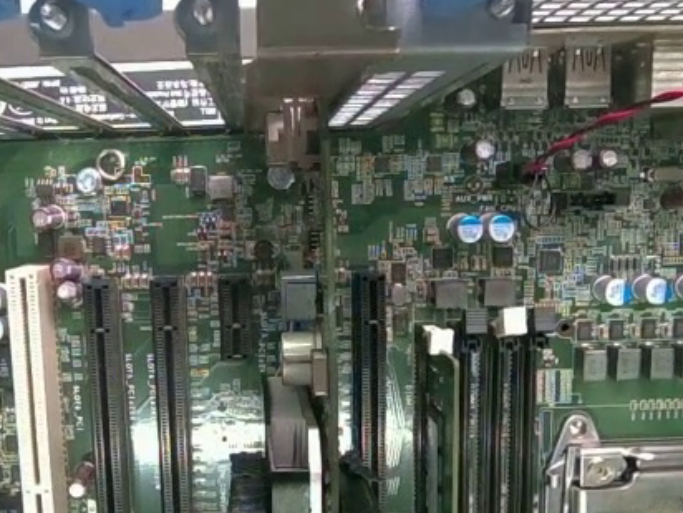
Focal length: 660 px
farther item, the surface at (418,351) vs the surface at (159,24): The surface at (418,351).
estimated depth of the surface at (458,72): 10.7cm.
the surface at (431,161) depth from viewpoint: 20.4cm.
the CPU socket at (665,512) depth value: 22.0cm.
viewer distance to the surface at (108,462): 19.8cm.
